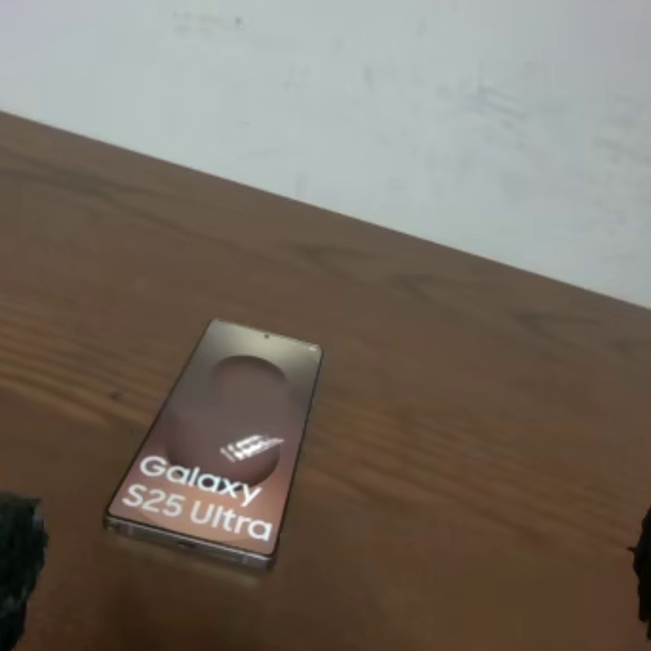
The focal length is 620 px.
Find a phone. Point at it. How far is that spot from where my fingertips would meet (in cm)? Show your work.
Where the fingertips would meet: at (338, 531), depth ≈ 9.5 cm
Phone: at (202, 492), depth ≈ 28.4 cm
Ahead = object depth − fingertip depth = 28.4 − 9.5 = 18.9 cm
Right of the fingertips ≈ -6.4 cm
Down from the fingertips ≈ 4.9 cm
Distance = √(ahead² + right² + down²) = √(18.9² + (-6.4)² + 4.9²) = 20.5 cm
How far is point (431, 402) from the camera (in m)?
0.403
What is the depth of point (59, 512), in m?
0.266
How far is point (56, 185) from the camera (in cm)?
49.5
